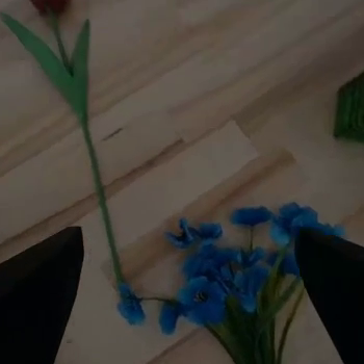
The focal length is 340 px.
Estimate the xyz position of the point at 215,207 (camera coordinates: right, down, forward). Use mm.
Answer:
(30, 23, 308)

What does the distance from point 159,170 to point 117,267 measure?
3.70 inches

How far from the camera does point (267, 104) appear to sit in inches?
12.81

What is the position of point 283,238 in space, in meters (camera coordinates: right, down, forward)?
(0.076, 0.043, 0.259)

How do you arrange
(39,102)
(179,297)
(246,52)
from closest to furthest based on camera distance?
1. (179,297)
2. (39,102)
3. (246,52)

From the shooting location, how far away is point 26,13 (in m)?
0.309

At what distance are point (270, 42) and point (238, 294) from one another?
0.778 ft

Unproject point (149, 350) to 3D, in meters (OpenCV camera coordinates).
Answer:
(-0.028, 0.144, 0.286)

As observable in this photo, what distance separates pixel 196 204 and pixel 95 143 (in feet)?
0.352

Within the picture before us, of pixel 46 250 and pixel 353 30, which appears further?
pixel 353 30

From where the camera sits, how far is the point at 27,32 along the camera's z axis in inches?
11.16

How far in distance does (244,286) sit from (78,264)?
0.199 m

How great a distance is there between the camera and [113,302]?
0.943 feet

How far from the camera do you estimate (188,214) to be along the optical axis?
30.4cm

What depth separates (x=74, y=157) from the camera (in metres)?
0.299

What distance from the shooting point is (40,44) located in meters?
0.287

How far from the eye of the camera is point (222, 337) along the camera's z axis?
28.6 cm

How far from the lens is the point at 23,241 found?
285mm

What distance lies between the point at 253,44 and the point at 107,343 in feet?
1.006

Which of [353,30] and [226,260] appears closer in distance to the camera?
[226,260]

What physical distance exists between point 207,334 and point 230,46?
0.267 m

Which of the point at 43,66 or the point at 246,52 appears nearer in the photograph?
the point at 43,66

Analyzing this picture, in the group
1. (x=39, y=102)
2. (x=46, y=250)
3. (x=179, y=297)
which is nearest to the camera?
(x=46, y=250)
